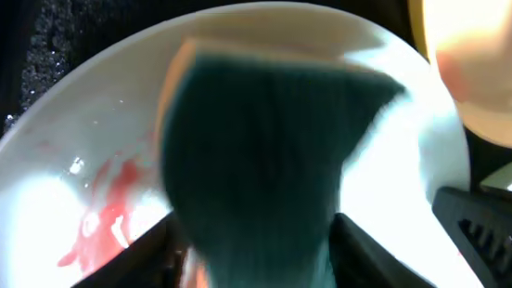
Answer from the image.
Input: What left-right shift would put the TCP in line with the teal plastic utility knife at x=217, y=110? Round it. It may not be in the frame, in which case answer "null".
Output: null
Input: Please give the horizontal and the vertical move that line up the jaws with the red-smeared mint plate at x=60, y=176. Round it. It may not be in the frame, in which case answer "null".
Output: left: 2 in / up: 1 in
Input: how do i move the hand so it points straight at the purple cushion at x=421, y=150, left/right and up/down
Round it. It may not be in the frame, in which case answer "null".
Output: null
